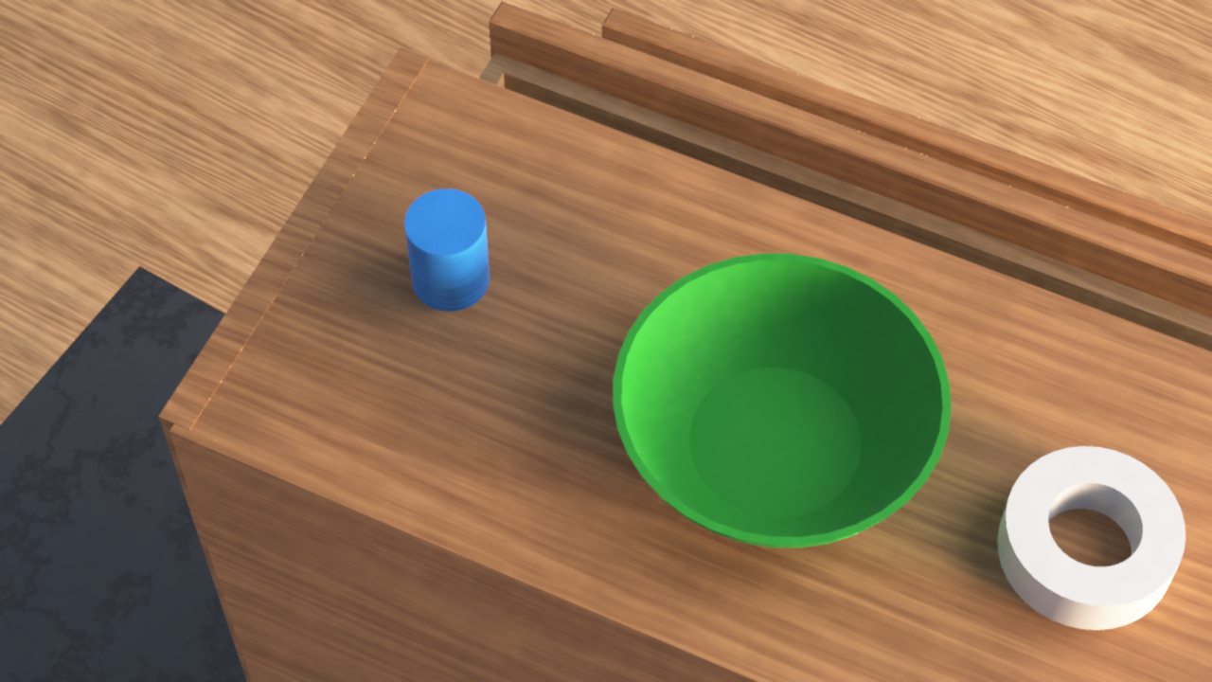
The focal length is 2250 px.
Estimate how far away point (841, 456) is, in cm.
79.5
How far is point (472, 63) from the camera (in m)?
2.71
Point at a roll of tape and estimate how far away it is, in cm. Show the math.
Location: (1111, 496)
Endpoints: (1004, 509), (1177, 567)
Apparent size = √((1177 - 1004)² + (567 - 509)²) = 182 px
Actual size ≈ 6.0 cm
Depth = focal length × actual size / apparent size = 2250 × 6.0 / 182 = 74.2 cm
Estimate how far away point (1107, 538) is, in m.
0.78
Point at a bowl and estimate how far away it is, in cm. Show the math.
Location: (781, 400)
Endpoints: (614, 393), (950, 408)
Apparent size = √((950 - 614)² + (408 - 393)²) = 336 px
Actual size ≈ 11.5 cm
Depth = focal length × actual size / apparent size = 2250 × 11.5 / 336 = 77.0 cm
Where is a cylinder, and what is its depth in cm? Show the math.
Location: (447, 249)
Endpoints: (441, 190), (456, 310)
Apparent size = √((456 - 441)² + (310 - 190)²) = 121 px
Actual size ≈ 4.6 cm
Depth = focal length × actual size / apparent size = 2250 × 4.6 / 121 = 85.5 cm
